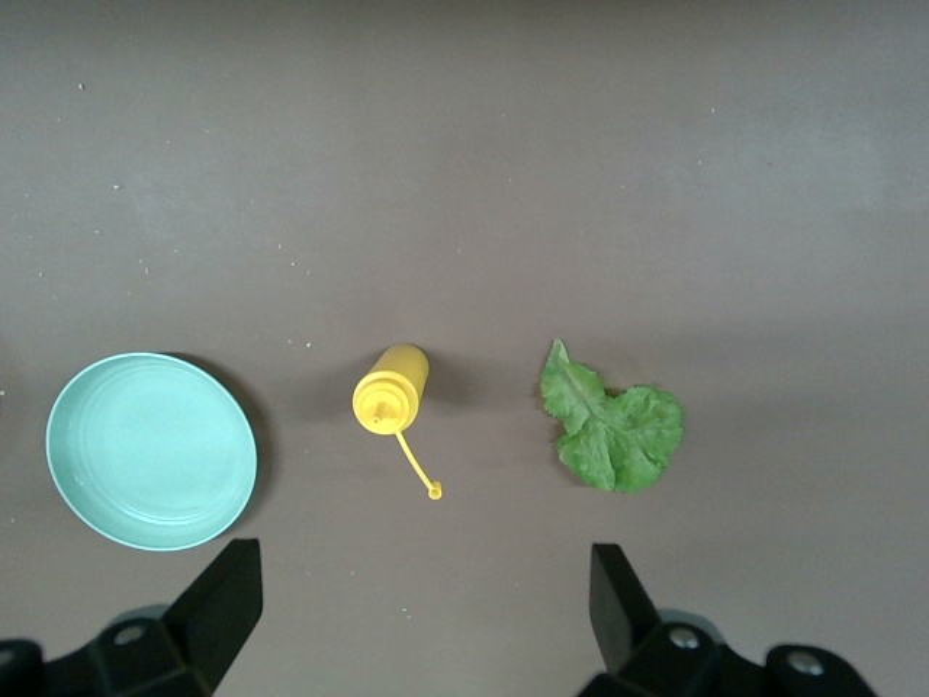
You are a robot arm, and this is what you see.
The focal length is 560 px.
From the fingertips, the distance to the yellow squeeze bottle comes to 23.7 centimetres.
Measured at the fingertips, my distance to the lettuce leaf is 41.7 centimetres.
